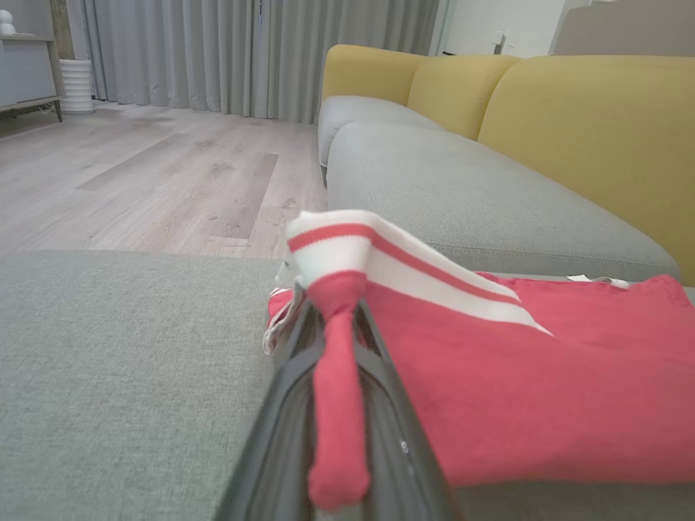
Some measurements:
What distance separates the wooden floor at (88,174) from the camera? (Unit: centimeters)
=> I'd estimate 149.4 cm.
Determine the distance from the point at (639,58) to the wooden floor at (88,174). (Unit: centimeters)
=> Estimated: 195.7 cm.
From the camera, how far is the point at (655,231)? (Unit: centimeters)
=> I'd say 71.6 cm.
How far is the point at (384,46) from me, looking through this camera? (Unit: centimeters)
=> Looks like 322.4 cm.
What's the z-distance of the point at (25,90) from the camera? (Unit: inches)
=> The point at (25,90) sits about 75.0 in away.
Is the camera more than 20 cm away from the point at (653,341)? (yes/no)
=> Yes.
